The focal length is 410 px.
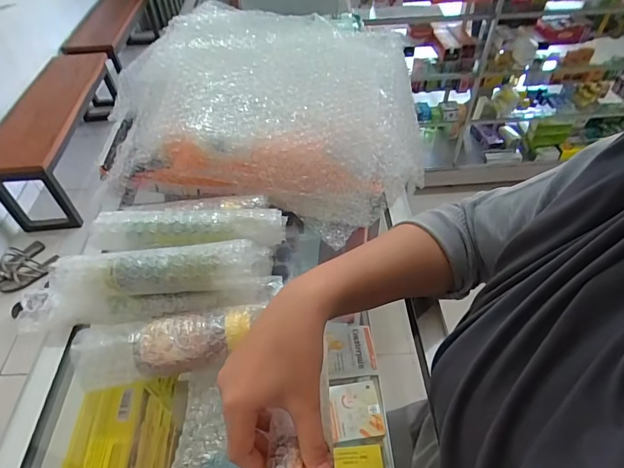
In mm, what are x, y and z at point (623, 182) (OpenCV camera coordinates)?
(178, -29, 231)

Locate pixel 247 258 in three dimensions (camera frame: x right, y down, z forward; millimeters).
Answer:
(-59, 22, 367)

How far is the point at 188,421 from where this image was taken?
337 mm

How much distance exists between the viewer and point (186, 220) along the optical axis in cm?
41.6

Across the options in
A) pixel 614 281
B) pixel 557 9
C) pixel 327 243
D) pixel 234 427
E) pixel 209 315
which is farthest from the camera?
pixel 557 9

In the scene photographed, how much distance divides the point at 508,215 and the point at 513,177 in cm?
176.1

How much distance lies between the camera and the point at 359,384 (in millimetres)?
536

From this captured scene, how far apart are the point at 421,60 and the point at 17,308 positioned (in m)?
1.921

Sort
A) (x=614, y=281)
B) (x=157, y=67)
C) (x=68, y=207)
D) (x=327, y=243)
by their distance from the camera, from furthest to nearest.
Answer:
(x=68, y=207) → (x=157, y=67) → (x=327, y=243) → (x=614, y=281)

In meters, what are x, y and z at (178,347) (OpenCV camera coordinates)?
(-0.114, 0.097, 0.348)

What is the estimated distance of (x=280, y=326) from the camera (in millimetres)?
280

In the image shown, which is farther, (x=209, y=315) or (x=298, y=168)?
(x=298, y=168)

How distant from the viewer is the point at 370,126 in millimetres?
510

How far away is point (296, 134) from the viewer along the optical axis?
0.483 m

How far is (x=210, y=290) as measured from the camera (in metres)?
0.381

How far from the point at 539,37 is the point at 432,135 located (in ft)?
1.969

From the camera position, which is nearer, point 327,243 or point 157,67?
point 327,243

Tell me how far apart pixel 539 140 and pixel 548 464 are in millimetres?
1969

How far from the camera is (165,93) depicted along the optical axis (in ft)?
1.636

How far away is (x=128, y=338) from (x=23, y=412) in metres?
0.151

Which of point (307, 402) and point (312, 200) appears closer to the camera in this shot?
point (307, 402)

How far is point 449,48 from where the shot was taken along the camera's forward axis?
1.708 m

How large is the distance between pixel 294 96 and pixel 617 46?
2057mm
